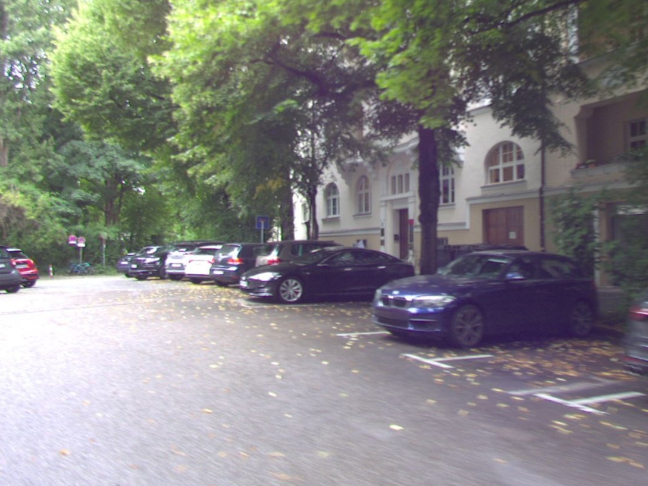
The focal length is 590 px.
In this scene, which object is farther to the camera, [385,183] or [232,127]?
[385,183]

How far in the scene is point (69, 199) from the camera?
147 ft

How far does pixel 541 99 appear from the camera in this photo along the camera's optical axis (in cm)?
1428

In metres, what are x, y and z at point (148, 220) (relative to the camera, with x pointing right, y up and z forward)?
(-15.27, 1.99, 54.74)

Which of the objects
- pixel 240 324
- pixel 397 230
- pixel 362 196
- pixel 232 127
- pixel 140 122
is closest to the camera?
pixel 240 324

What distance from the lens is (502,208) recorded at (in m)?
22.3

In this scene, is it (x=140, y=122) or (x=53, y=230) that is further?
(x=53, y=230)

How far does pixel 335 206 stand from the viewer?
36.9 meters

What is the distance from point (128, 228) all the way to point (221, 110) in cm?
3894

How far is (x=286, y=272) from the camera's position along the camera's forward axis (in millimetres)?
14811

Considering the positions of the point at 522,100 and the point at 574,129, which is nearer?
the point at 522,100

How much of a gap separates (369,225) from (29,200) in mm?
22769

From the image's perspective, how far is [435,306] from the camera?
26.8 feet

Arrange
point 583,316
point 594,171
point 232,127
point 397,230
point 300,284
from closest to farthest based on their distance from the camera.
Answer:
point 583,316 → point 232,127 → point 300,284 → point 594,171 → point 397,230

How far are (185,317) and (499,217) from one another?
1463cm

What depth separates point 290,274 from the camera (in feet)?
48.1

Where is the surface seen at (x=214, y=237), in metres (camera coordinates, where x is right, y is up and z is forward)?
(-5.59, 0.32, 31.87)

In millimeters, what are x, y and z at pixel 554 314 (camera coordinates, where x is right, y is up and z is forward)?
(3708, -1130, 9171)

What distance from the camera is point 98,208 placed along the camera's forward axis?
49.3m

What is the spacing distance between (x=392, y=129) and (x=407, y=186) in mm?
9956

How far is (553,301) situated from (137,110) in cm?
1940

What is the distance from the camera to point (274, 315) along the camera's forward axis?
12421mm

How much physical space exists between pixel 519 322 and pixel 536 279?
0.72m
